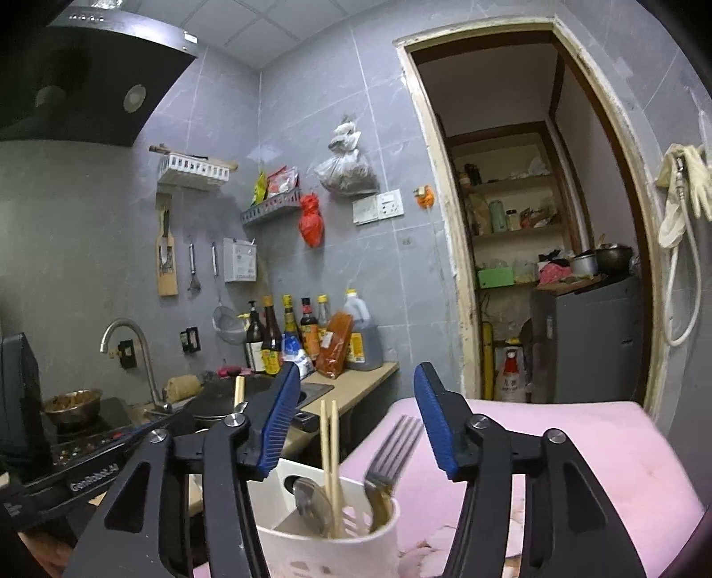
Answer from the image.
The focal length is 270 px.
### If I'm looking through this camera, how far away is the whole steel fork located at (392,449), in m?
Its depth is about 0.156 meters.

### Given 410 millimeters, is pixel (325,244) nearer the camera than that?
No.

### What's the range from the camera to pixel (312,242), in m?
That's 0.924 meters.

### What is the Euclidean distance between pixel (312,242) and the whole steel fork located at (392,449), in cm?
Looks like 83.7 centimeters.

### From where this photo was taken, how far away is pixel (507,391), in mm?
I'd say 1463 millimeters.

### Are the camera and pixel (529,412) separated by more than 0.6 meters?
No.

